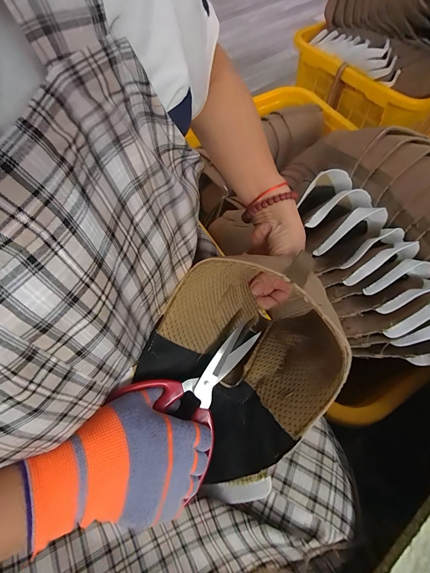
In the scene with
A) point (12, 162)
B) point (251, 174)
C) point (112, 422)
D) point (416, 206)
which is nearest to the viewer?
point (12, 162)

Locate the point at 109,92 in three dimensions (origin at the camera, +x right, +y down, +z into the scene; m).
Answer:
(-0.052, -0.095, 0.138)

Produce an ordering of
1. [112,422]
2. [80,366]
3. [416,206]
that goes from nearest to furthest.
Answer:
1. [80,366]
2. [112,422]
3. [416,206]

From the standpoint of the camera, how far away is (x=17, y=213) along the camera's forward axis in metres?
0.10

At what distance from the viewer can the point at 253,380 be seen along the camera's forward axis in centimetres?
28.8

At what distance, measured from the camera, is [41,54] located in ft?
0.36

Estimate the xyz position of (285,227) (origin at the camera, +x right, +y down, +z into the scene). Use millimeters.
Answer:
(83, -71, 334)

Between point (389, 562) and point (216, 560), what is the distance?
0.15m

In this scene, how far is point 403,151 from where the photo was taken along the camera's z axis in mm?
456

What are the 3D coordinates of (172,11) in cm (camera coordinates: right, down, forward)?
(-2.4, -15.8, 16.2)

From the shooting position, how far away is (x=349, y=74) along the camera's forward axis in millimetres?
870

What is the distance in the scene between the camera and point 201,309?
0.29m

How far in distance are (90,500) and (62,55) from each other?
0.852 feet

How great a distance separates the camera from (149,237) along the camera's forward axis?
19.2 cm

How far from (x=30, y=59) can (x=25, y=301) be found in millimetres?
107

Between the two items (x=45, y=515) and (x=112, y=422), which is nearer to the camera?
(x=45, y=515)

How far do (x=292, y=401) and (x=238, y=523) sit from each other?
0.12 m

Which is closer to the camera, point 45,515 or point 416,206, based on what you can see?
point 45,515

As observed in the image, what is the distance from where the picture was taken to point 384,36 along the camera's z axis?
83.1 cm

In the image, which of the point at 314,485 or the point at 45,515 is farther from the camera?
the point at 314,485

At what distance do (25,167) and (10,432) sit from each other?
139 millimetres

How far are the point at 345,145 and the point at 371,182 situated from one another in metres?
0.09

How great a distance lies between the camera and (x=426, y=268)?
17.26 inches
